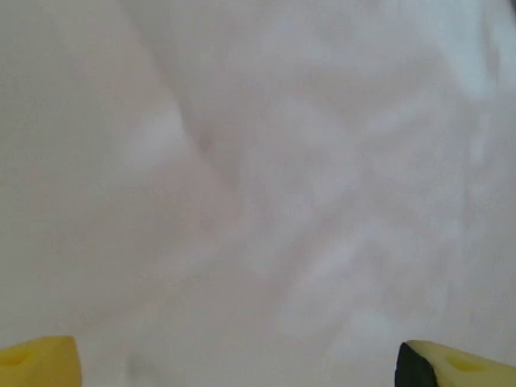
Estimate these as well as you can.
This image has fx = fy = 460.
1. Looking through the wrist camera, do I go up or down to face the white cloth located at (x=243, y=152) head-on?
up
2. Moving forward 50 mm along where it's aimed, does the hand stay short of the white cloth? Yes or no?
yes
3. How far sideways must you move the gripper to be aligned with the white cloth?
2 mm to the right
